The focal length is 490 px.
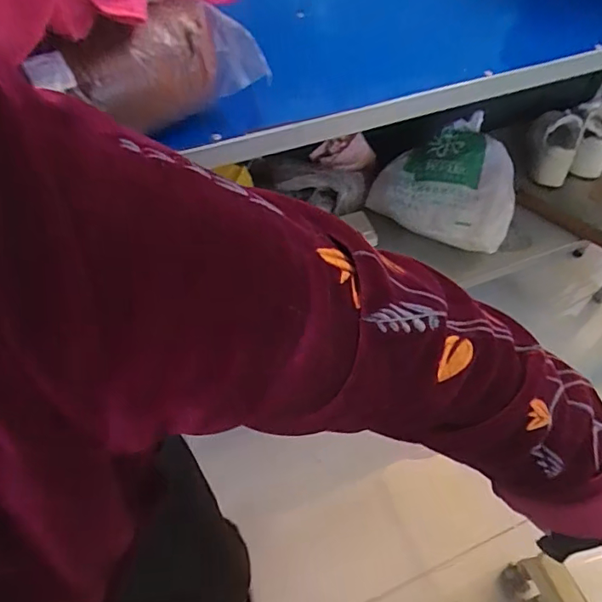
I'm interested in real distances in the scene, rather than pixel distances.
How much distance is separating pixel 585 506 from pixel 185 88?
0.48 metres

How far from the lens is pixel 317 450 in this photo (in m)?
1.27

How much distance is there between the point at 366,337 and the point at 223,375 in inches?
2.27

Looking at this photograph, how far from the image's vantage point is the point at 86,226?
14.2 cm

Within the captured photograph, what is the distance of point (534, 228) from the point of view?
112.5 cm

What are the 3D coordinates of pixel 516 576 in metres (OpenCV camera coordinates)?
(0.454, 0.581, 1.031)

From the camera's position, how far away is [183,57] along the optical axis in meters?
0.45

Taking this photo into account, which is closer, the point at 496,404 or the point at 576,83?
the point at 496,404

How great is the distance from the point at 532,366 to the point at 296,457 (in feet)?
3.56

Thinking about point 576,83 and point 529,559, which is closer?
point 529,559

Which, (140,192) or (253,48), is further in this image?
(253,48)

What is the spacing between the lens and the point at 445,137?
98.9cm

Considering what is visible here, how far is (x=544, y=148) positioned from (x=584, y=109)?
0.626 ft

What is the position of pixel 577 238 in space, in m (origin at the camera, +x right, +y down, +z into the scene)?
(0.612, -0.138, 1.081)

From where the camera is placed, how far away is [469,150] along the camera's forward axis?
993 millimetres

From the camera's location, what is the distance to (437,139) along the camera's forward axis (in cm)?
97.9

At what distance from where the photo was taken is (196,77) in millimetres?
477

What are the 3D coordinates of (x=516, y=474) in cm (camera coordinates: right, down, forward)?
(12.6, 10.1, 28.6)

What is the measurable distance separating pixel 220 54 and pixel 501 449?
0.42 metres

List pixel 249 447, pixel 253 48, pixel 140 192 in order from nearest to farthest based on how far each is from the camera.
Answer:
pixel 140 192, pixel 253 48, pixel 249 447

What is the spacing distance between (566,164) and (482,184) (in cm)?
36.3

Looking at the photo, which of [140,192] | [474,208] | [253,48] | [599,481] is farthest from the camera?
[474,208]

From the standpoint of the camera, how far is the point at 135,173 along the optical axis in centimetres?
13.2
